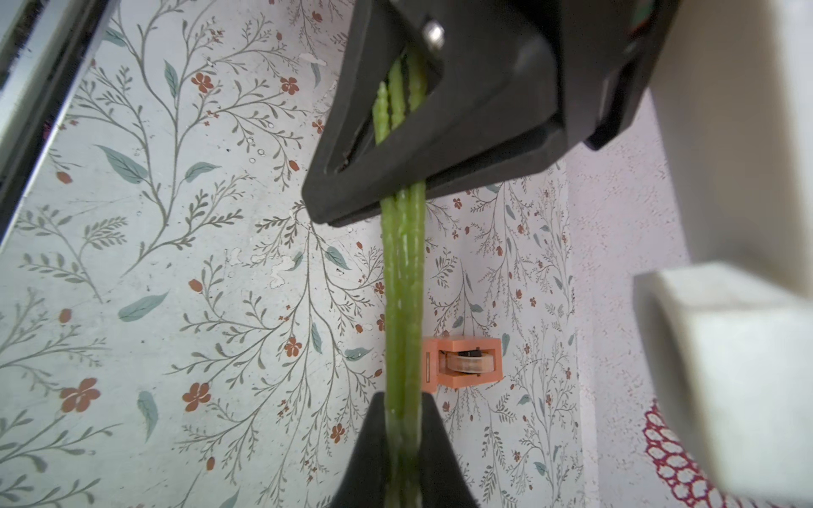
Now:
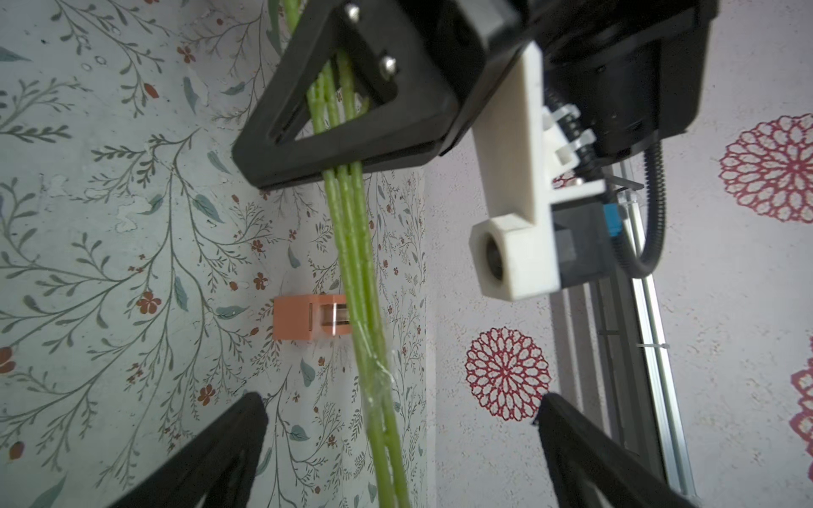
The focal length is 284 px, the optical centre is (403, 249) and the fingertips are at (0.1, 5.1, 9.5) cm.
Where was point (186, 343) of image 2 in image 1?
[320, 383]
